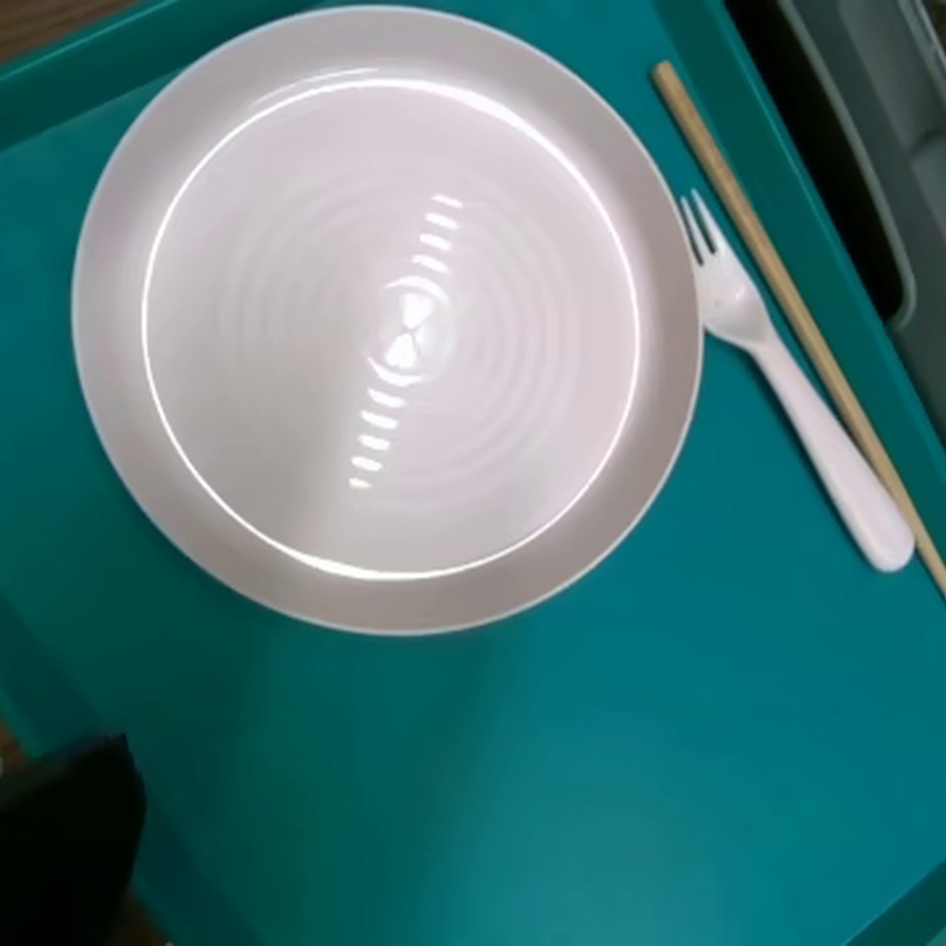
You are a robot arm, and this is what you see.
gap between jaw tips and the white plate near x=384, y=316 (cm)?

~19.8 centimeters.

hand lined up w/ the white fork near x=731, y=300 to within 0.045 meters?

No.

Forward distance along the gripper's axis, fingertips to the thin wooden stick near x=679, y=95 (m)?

~0.247 meters.

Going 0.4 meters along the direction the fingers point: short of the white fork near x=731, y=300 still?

No.

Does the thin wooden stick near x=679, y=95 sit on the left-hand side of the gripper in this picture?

No.

